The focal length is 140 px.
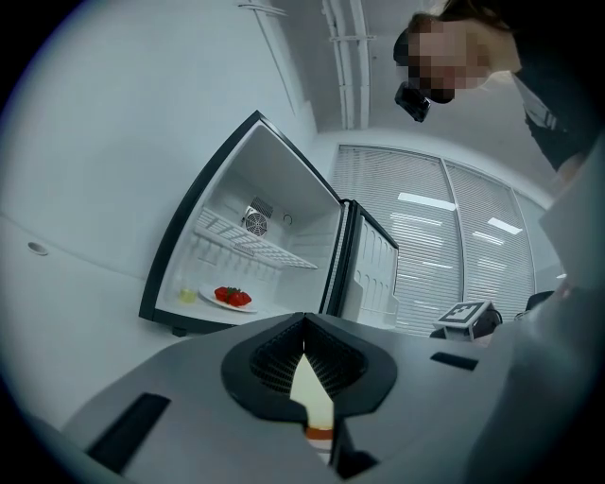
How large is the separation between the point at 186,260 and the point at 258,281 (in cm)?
24.5

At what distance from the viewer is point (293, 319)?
3.85 inches

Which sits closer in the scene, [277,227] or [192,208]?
[192,208]

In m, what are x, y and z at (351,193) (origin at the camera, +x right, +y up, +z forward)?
(0.417, 0.416, 1.147)

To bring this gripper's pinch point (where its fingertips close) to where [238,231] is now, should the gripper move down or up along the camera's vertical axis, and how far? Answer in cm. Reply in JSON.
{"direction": "up", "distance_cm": 7.7}

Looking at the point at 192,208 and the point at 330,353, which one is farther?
the point at 192,208

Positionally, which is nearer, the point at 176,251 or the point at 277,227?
the point at 176,251

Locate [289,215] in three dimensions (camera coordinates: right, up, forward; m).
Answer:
(-0.053, 0.116, 0.604)

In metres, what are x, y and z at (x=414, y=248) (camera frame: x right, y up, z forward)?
(0.810, -0.044, 0.876)

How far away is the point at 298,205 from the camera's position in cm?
55.1

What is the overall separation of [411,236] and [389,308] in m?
0.647

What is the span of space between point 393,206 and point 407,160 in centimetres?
61.1

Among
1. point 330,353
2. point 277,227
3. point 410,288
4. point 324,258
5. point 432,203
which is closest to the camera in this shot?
point 330,353

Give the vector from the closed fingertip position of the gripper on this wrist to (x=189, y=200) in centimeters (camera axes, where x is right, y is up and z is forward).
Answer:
(-18.2, 11.7, 7.4)

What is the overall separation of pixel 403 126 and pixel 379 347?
7.335 feet

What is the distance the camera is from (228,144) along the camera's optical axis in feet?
0.734

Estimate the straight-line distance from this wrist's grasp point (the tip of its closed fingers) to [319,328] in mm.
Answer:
24

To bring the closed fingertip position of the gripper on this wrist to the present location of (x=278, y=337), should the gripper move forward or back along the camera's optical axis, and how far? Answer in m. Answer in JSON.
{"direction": "back", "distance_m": 0.035}

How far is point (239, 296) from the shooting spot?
0.296m

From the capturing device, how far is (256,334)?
7.3 centimetres

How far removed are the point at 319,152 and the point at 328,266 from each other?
4.462 ft

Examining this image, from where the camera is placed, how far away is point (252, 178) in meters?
0.451

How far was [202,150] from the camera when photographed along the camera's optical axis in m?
0.434

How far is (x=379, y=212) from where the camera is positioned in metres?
1.036

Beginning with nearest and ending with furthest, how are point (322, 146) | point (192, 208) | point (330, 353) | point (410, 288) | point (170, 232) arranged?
1. point (330, 353)
2. point (170, 232)
3. point (192, 208)
4. point (410, 288)
5. point (322, 146)

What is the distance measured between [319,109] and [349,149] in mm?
790

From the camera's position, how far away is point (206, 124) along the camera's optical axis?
410mm
